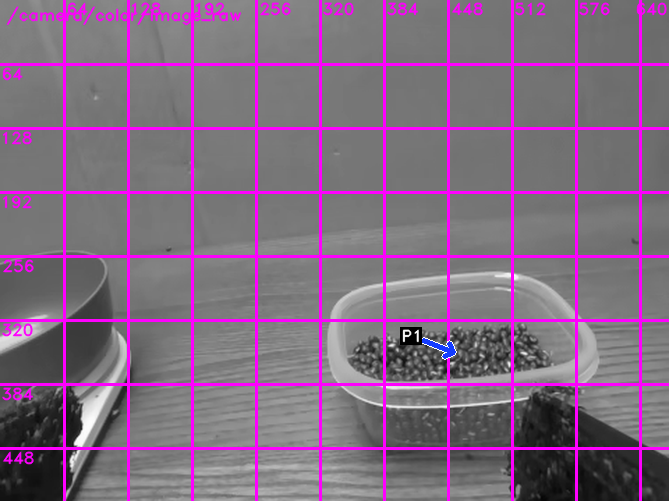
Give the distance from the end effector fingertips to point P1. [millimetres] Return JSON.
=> {"result_mm": 246}
